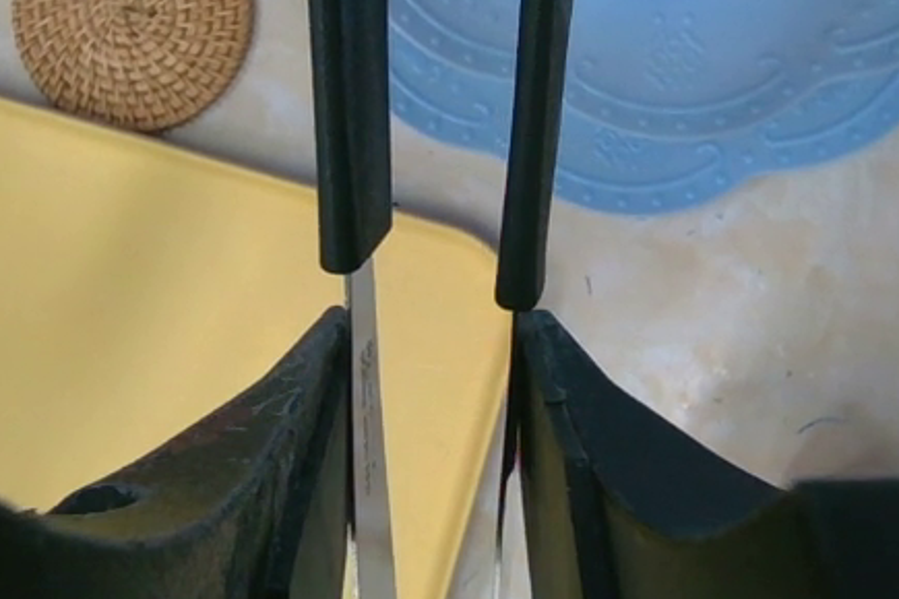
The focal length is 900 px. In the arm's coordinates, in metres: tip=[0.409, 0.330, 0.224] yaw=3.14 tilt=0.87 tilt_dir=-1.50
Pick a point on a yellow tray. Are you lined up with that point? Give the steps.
Yellow tray: at (122, 290)
Going straight down, the gripper lands at: (496, 253)
Offset right in the image ≈ -0.149 m
Offset up in the image ≈ -0.015 m
Image right, in the arm's axes = (cos(yaw), sin(yaw)) = (cos(3.14), sin(3.14)) = (-1.000, 0.002)
Image up, in the arm's axes = (-sin(yaw), cos(yaw)) = (-0.002, -1.000)
Move = offset right × image right + offset up × image up = -0.149 × (-1.000, 0.002) + (-0.015) × (-0.002, -1.000) = (0.149, 0.015) m
Target = tip + move = (0.409, 0.330) + (0.149, 0.015) = (0.558, 0.345) m
Distance to move = √(0.149² + 0.015²) = 0.150 m
Lined up (within 0.02 m)? 0.150 ≥ 0.02, so no
